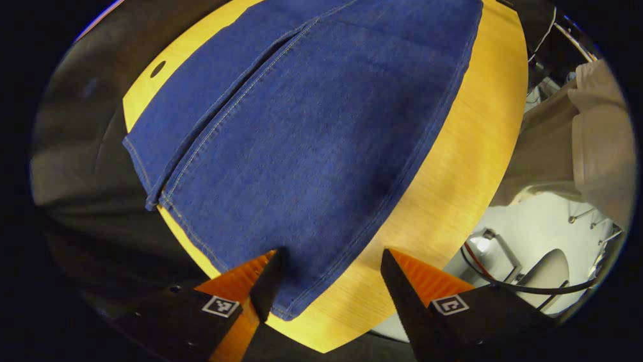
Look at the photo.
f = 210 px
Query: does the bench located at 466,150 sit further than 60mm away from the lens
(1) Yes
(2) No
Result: (1) Yes
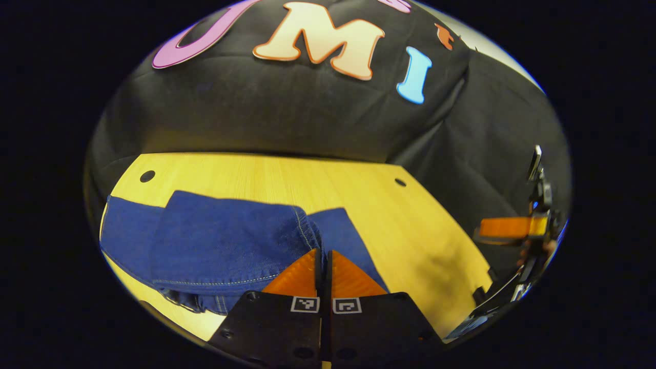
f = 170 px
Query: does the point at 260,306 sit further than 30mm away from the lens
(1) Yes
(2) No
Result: (1) Yes
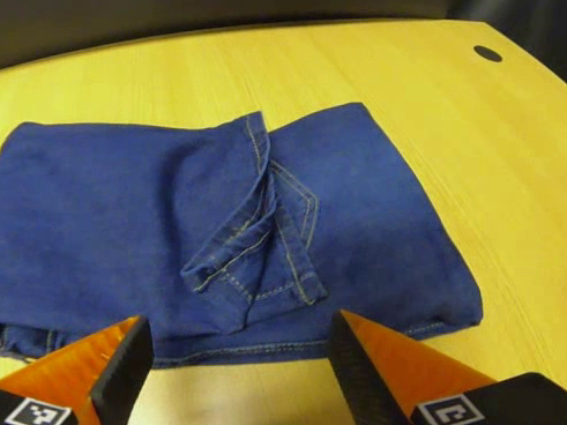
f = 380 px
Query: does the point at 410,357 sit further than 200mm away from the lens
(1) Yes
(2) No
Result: (2) No
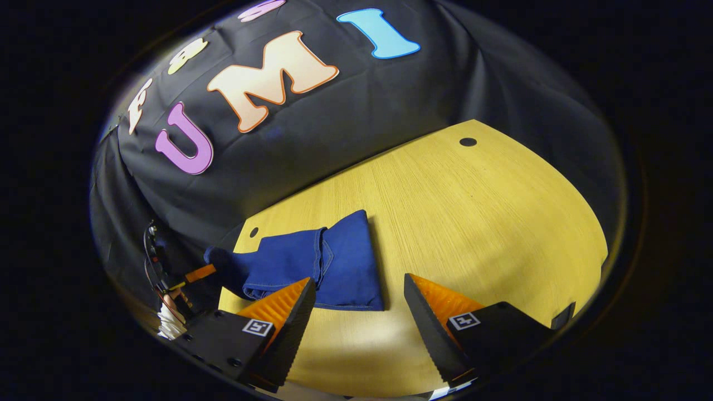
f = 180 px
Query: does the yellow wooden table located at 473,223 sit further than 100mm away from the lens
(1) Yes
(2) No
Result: (1) Yes
